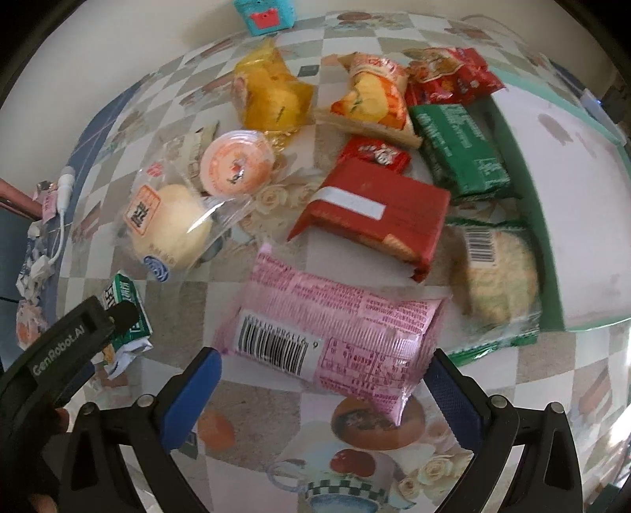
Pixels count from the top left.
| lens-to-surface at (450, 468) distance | 3.8 inches |
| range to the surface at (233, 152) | 4.9 inches |
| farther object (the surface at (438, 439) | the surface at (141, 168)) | the surface at (141, 168) |
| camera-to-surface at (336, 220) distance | 4.4 inches |
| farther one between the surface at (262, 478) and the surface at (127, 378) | the surface at (127, 378) |
